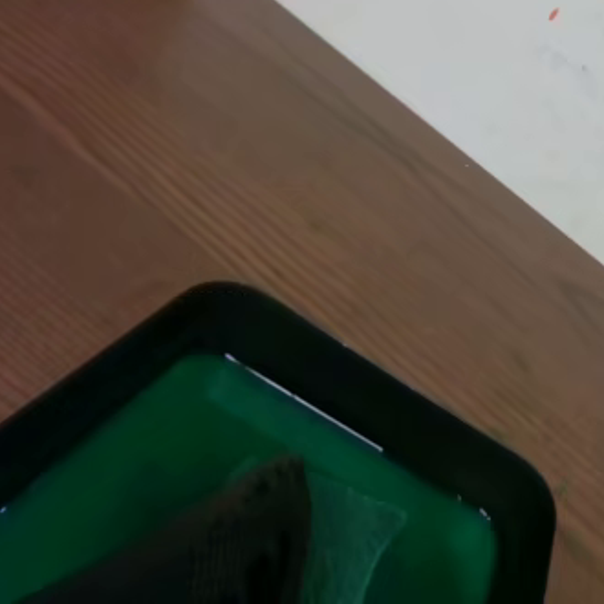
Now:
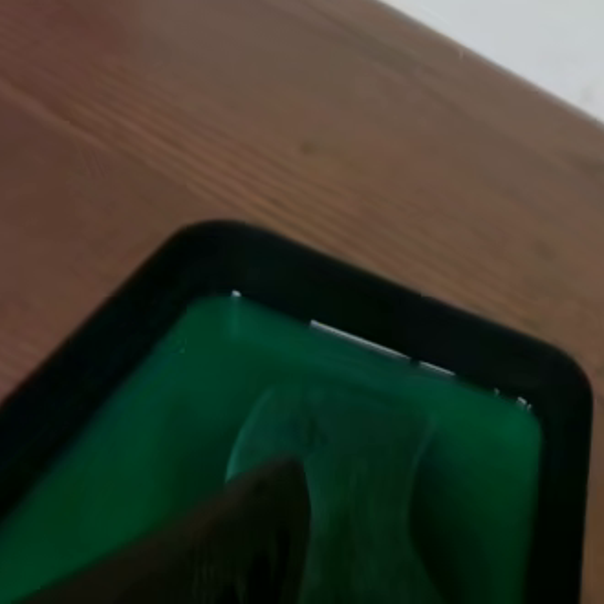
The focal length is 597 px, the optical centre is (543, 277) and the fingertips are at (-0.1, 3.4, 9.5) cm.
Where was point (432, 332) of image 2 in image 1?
[410, 426]
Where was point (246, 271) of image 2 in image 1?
[244, 336]
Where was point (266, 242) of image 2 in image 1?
[273, 312]
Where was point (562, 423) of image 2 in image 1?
[519, 541]
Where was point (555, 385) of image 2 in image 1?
[517, 499]
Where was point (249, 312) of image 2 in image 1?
[236, 376]
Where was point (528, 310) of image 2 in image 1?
[495, 419]
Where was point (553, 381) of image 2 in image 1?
[516, 495]
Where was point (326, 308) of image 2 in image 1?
[312, 385]
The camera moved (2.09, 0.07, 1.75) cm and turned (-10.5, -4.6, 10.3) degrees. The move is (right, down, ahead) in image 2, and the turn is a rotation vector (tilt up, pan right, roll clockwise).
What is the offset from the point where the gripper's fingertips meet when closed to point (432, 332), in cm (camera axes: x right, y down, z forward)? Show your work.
Same point in image 1: (410, 426)
Lens distortion: small
With the camera's turn undone = (410, 426) rotated by (10.5, 4.6, -10.3) degrees = (480, 329)
Disparity in x = 480 - 432 = 48 px
Pixels from centre = 480 - 543 = -63 px
Depth = (focal length × move right - pixels from centre × move ahead) / disparity = (597 × 2.09 - (-63) × 1.75) / 48 = (1247.73 - (-110.25)) / 48 = 1357.98 / 48 = 28.3 cm
Right of the camera = (x - centre x) × depth / focal length = (432 - 543) × 28.3 / 597 = -5.3 cm
Down from the camera = (y - centre y) × depth / focal length = (332 - 277) × 28.3 / 597 = 2.6 cm
Offset = (right, down, depth) - fingertips = (-5.3, 2.6, 28.3) - (-0.1, 3.4, 9.5) = (-5.2, -0.8, 18.8) cm
Between the fingers? no
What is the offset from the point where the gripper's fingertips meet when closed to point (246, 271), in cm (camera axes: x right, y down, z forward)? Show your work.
Same point in image 1: (244, 336)
Lens distortion: small
With the camera's turn undone = (244, 336) rotated by (10.5, 4.6, -10.3) degrees = (309, 273)
Disparity in x = 309 - 246 = 63 px
Pixels from centre = 309 - 543 = -234 px
Depth = (focal length × move right - pixels from centre × move ahead) / disparity = (597 × 2.09 - (-234) × 1.75) / 63 = (1247.73 - (-409.5)) / 63 = 1657.23 / 63 = 26.3 cm
Right of the camera = (x - centre x) × depth / focal length = (246 - 543) × 26.3 / 597 = -13.1 cm
Down from the camera = (y - centre y) × depth / focal length = (271 - 277) × 26.3 / 597 = -0.3 cm
Offset = (right, down, depth) - fingertips = (-13.1, -0.3, 26.3) - (-0.1, 3.4, 9.5) = (-13.0, -3.7, 16.8) cm
Between the fingers? no
